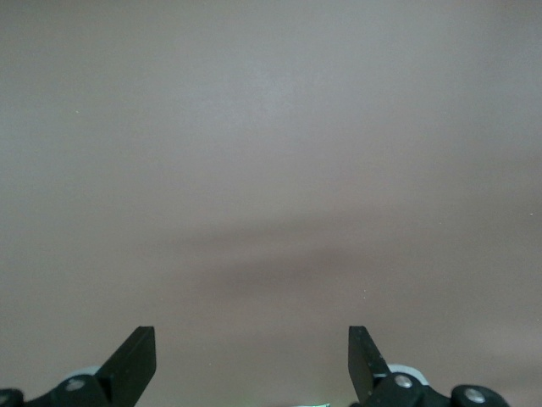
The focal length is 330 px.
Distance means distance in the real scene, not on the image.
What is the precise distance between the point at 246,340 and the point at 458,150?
0.537 m

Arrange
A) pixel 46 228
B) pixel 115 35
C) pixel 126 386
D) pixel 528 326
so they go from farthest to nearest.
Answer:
pixel 528 326 → pixel 46 228 → pixel 115 35 → pixel 126 386

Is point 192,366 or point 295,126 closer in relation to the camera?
point 295,126

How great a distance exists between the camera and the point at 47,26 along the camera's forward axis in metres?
0.545

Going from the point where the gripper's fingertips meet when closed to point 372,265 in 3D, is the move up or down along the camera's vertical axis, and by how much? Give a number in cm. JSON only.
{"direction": "down", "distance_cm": 4.9}

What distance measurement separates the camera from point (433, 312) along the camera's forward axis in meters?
0.642

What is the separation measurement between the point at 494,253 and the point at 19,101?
2.976ft

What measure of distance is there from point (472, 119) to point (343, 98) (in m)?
0.232

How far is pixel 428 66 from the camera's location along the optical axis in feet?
1.834

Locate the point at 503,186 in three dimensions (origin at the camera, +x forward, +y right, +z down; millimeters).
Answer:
(598, 422, -39)

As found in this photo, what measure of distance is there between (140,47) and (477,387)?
24.67 inches

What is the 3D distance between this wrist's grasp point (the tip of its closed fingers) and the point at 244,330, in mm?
517

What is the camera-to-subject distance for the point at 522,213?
60.7 cm

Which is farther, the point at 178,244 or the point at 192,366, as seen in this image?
the point at 192,366

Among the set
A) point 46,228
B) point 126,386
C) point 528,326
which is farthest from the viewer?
point 528,326

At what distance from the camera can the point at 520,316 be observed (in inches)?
25.38

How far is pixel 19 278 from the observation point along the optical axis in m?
0.624

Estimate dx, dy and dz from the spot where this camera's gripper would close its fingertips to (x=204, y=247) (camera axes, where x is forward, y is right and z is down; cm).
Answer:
(45.1, -11.9, 1.3)

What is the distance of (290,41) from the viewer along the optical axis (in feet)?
1.806

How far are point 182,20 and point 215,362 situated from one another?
0.635 meters

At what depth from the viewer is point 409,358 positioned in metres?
0.659

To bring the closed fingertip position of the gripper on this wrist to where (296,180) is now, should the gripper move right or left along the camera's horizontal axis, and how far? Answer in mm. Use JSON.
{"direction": "right", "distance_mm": 52}

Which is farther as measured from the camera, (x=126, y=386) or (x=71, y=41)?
(x=71, y=41)

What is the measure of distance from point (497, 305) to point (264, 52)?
0.651 m

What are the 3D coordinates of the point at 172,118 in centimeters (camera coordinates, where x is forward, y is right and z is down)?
(57.3, -17.7, -15.5)

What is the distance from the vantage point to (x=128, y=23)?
544 mm

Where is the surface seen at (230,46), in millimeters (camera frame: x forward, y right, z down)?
(551, -72, -271)
